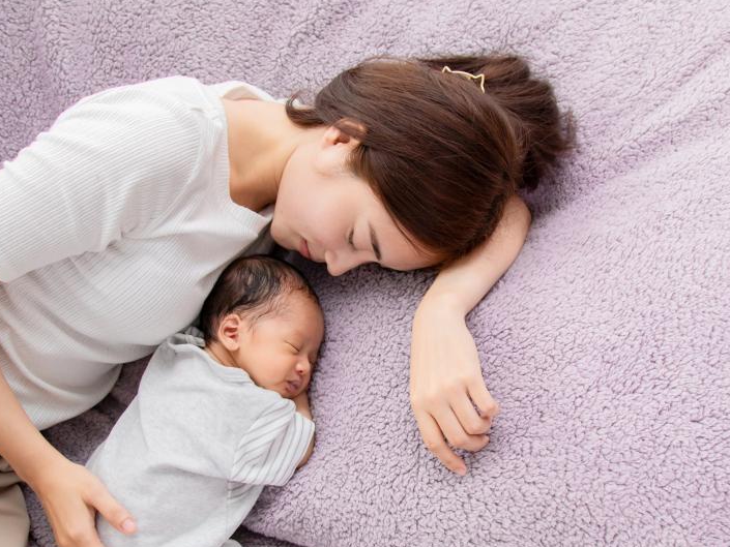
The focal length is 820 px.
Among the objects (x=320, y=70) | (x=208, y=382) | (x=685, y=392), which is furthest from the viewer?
(x=320, y=70)

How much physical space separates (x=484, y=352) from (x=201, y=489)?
0.40 m

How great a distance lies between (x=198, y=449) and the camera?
104cm

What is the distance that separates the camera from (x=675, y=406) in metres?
0.91

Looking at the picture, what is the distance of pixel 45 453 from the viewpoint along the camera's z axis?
107cm

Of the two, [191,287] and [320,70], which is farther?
[320,70]

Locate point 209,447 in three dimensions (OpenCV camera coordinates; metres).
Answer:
(-0.20, 0.22, 1.03)

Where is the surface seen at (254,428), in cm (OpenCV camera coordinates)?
(-14, 20, 104)

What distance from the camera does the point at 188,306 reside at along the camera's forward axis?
1.13 m

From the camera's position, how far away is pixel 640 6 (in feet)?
4.00

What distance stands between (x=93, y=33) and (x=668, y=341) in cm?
99

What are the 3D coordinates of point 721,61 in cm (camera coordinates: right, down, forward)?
(50, -30, 114)

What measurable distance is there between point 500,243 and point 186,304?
1.45 ft

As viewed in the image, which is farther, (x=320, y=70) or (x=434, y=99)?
(x=320, y=70)

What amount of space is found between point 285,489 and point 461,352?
0.31 meters

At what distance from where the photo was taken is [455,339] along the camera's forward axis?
1.00m

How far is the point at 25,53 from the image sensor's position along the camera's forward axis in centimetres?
133

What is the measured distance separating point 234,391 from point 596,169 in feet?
1.98

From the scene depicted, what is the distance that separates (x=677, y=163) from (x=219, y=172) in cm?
61

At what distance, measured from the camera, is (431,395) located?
962 millimetres

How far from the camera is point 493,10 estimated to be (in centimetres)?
127

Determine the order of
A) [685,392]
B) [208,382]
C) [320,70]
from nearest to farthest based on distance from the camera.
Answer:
[685,392], [208,382], [320,70]
